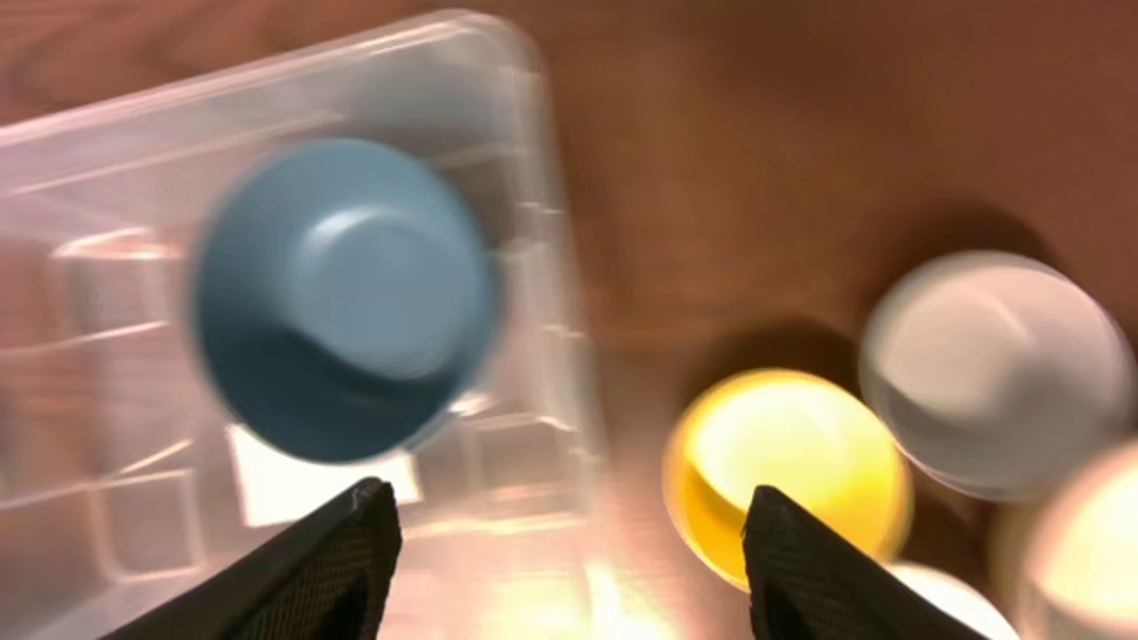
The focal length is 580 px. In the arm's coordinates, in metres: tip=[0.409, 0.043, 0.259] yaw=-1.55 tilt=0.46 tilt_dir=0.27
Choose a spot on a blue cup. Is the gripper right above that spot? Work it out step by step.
Blue cup: pixel (345, 292)
Going straight down, the gripper lands at: (617, 383)
Offset right in the picture ~ -0.168 m
Offset up in the picture ~ 0.056 m
Picture right, in the arm's axes = (cos(yaw), sin(yaw)) = (cos(-1.55), sin(-1.55)) = (0.021, -1.000)
Picture up, in the arm's axes = (-sin(yaw), cos(yaw)) = (1.000, 0.021)
Move = offset right * picture right + offset up * picture up = -0.168 * (0.021, -1.000) + 0.056 * (1.000, 0.021) = (0.052, 0.169) m
Target = tip + move = (0.409, 0.043) + (0.052, 0.169) = (0.461, 0.212) m
Distance to move = sqrt(0.052**2 + 0.169**2) = 0.177 m
Lined up (within 0.02 m)? 0.177 >= 0.02, so no
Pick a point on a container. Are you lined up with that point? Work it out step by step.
Container: pixel (148, 491)
Going straight down, the gripper lands at: (617, 383)
Offset right in the picture ~ -0.329 m
Offset up in the picture ~ -0.083 m
Picture right, in the arm's axes = (cos(yaw), sin(yaw)) = (cos(-1.55), sin(-1.55)) = (0.021, -1.000)
Picture up, in the arm's axes = (-sin(yaw), cos(yaw)) = (1.000, 0.021)
Move = offset right * picture right + offset up * picture up = -0.329 * (0.021, -1.000) + (-0.083) * (1.000, 0.021) = (-0.090, 0.327) m
Target = tip + move = (0.409, 0.043) + (-0.090, 0.327) = (0.319, 0.370) m
Distance to move = sqrt((-0.090)**2 + 0.327**2) = 0.339 m
Lined up (within 0.02 m)? 0.339 >= 0.02, so no
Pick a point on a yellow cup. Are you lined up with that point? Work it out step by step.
Yellow cup: pixel (776, 429)
Going straight down, the gripper lands at: (617, 383)
Offset right in the picture ~ 0.096 m
Offset up in the picture ~ -0.025 m
Picture right, in the arm's axes = (cos(yaw), sin(yaw)) = (cos(-1.55), sin(-1.55)) = (0.021, -1.000)
Picture up, in the arm's axes = (-sin(yaw), cos(yaw)) = (1.000, 0.021)
Move = offset right * picture right + offset up * picture up = 0.096 * (0.021, -1.000) + (-0.025) * (1.000, 0.021) = (-0.023, -0.097) m
Target = tip + move = (0.409, 0.043) + (-0.023, -0.097) = (0.386, -0.054) m
Distance to move = sqrt((-0.023)**2 + (-0.097)**2) = 0.100 m
Lined up (within 0.02 m)? 0.100 >= 0.02, so no
